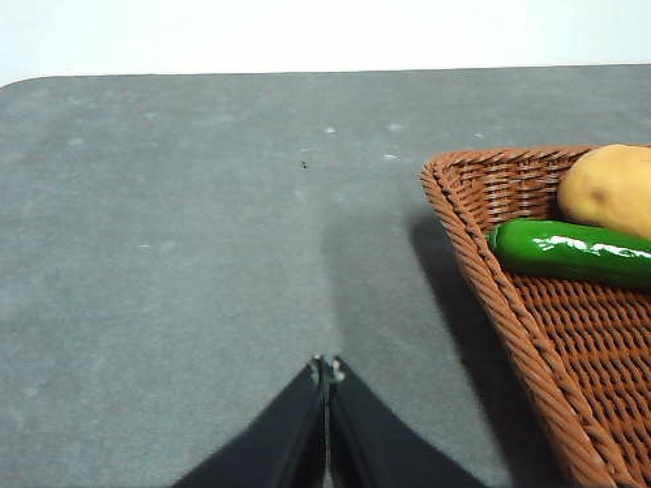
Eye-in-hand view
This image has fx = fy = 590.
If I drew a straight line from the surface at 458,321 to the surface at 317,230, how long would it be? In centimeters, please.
12.7
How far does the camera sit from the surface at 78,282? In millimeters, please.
358
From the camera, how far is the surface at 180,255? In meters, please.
0.385
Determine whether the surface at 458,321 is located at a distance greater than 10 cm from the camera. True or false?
True
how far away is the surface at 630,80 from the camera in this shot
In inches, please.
27.8
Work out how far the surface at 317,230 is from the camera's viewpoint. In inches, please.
16.3
